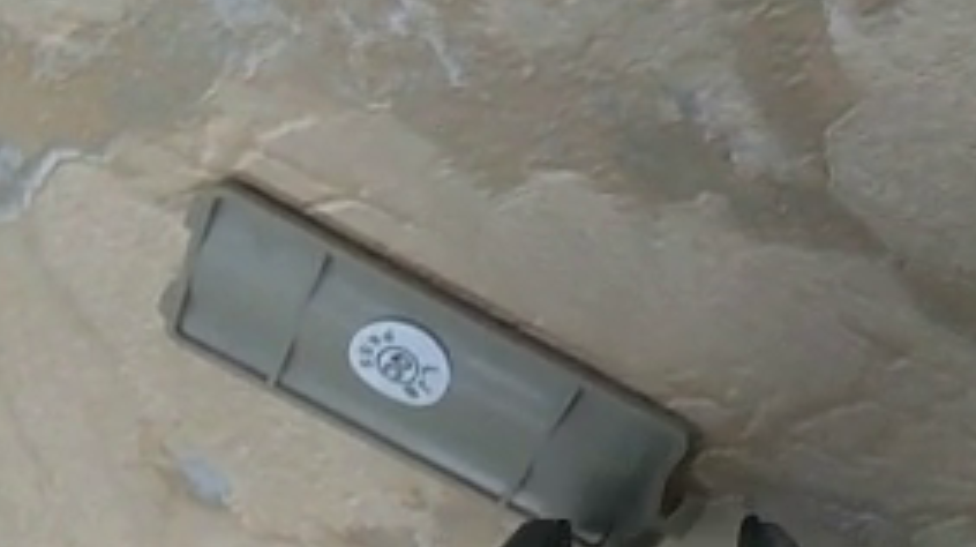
real length of the small grey battery cover near (423,368) in mm? Tell me briefly.

Approximately 61 millimeters.

